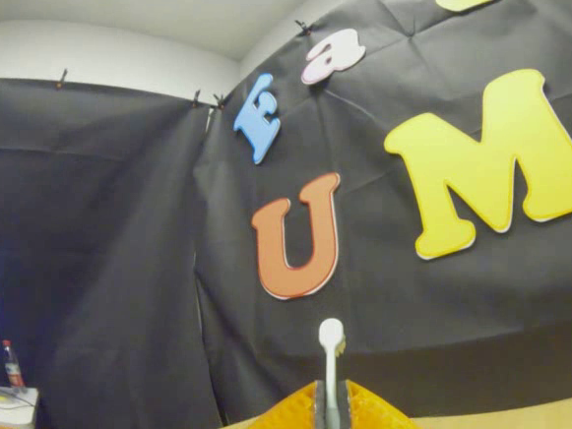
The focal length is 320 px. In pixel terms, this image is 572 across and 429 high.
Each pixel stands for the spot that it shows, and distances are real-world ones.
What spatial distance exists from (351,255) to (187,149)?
1033 mm

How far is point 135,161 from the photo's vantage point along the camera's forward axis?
115.7 centimetres

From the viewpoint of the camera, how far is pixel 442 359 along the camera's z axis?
39.8 centimetres

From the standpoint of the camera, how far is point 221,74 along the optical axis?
2.17m

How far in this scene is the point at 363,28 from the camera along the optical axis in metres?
0.79

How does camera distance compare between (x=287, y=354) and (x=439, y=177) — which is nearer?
(x=439, y=177)

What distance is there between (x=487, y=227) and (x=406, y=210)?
160 mm

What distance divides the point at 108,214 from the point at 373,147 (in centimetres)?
91.2

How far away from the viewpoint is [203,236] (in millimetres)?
1137

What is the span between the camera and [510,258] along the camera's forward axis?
36.9 centimetres

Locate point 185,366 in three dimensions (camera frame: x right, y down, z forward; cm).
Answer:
(-36.7, 57.0, 92.3)

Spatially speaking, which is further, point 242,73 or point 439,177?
point 242,73

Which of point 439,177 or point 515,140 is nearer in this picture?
point 515,140

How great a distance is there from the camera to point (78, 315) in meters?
0.78

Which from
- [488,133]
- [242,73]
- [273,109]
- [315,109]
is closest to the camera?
[488,133]

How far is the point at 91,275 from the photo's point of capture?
2.860 ft

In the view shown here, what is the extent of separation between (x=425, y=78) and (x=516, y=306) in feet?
1.79

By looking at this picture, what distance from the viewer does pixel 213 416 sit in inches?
33.87

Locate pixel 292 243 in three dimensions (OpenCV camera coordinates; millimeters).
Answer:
(16, 79, 762)

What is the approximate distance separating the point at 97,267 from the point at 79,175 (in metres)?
0.39

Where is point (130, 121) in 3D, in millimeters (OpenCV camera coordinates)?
(-700, -471, 1214)

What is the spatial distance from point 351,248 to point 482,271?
0.27 m

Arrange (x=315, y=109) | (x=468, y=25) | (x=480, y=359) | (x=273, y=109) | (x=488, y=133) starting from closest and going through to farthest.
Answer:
(x=480, y=359) → (x=488, y=133) → (x=468, y=25) → (x=315, y=109) → (x=273, y=109)
